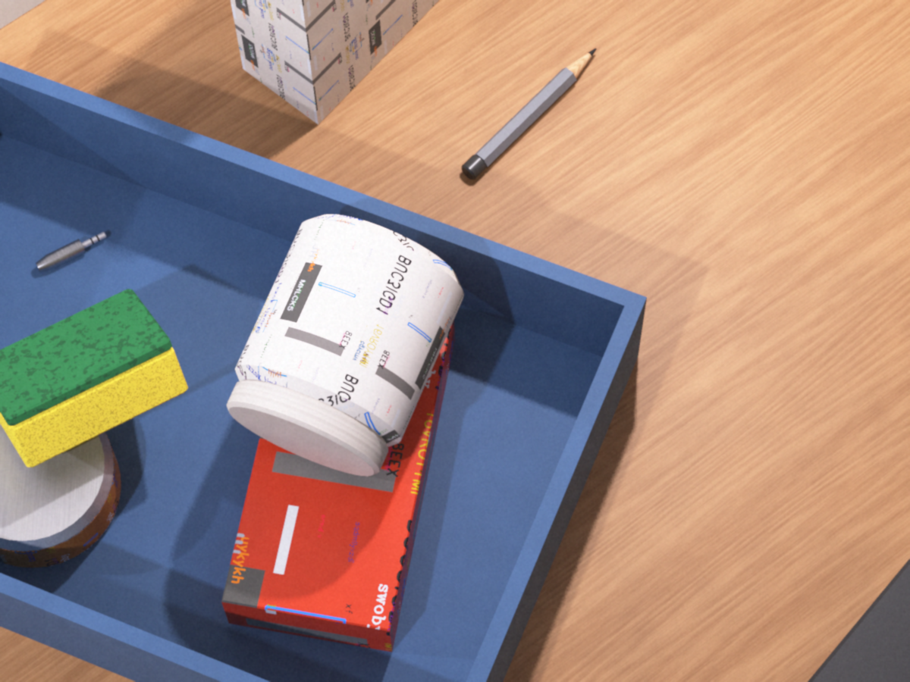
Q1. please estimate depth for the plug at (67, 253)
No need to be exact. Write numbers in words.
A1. One hundred twenty-eight centimetres

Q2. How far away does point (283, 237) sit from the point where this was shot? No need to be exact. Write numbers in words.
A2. One hundred twenty-nine centimetres

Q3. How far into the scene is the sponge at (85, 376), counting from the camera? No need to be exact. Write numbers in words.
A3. One hundred sixteen centimetres

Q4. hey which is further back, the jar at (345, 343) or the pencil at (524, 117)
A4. The pencil

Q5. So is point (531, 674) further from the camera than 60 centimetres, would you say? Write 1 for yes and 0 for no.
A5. 1

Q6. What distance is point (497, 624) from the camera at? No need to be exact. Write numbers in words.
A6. One hundred thirteen centimetres

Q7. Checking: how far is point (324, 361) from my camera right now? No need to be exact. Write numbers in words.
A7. One hundred twelve centimetres

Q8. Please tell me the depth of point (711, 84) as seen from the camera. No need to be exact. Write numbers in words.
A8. One hundred thirty-three centimetres

